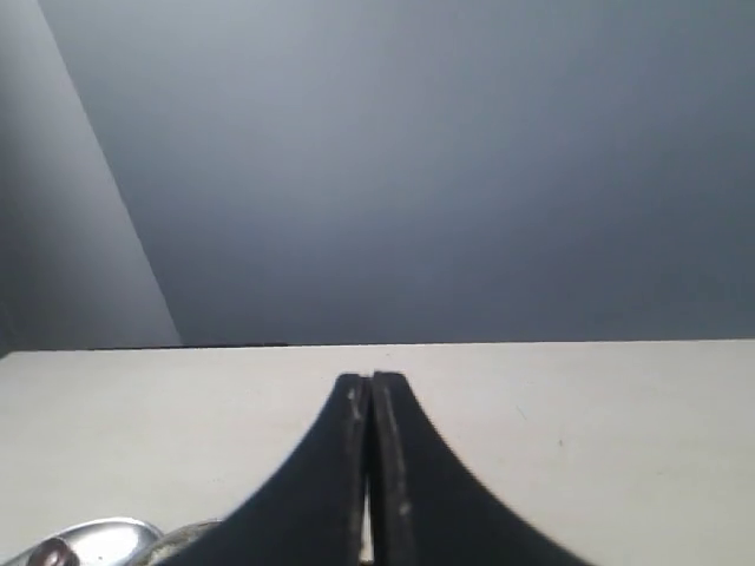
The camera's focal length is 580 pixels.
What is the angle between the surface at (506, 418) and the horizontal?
0 deg.
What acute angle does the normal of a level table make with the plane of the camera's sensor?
22 deg.
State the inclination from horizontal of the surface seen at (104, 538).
14 deg.
